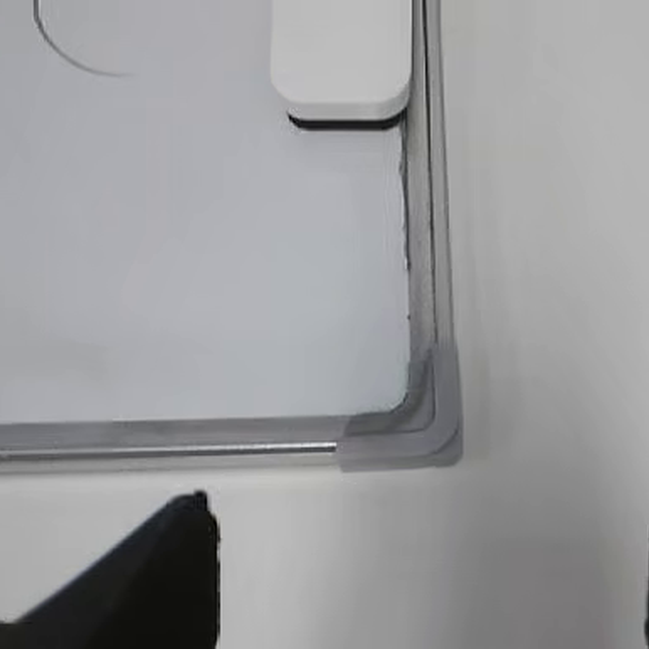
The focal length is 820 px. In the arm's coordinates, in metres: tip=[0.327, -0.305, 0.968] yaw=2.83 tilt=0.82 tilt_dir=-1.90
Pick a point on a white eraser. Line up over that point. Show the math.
White eraser: pixel (340, 51)
Spot straight below the gripper: (419, 635)
Error right in the picture ≈ -0.032 m
Error up in the picture ≈ 0.243 m
Picture right, in the arm's axes = (cos(yaw), sin(yaw)) = (cos(2.83), sin(2.83)) = (-0.952, 0.307)
Picture up, in the arm's axes = (-sin(yaw), cos(yaw)) = (-0.307, -0.952)
Move = error right * picture right + error up * picture up = -0.032 * (-0.952, 0.307) + 0.243 * (-0.307, -0.952) = (-0.044, -0.241) m
New position = tip + move = (0.327, -0.305) + (-0.044, -0.241) = (0.283, -0.546) m
Distance to move = sqrt((-0.044)^2 + (-0.241)^2) = 0.245 m
Lined up before moving (within 0.02 m)? 0.245 >= 0.02, so no
